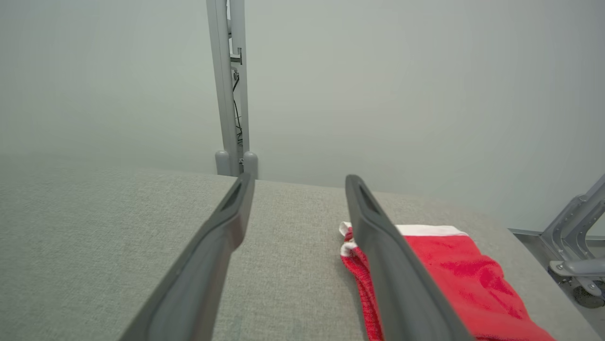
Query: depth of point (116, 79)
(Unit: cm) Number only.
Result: 54.0
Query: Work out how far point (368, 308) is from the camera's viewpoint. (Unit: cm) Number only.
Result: 18.8
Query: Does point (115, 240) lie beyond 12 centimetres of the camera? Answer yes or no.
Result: yes
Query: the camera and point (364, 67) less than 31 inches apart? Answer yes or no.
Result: yes
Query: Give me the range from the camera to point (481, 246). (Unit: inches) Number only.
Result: 10.9
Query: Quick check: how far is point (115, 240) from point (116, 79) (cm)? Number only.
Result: 48.7
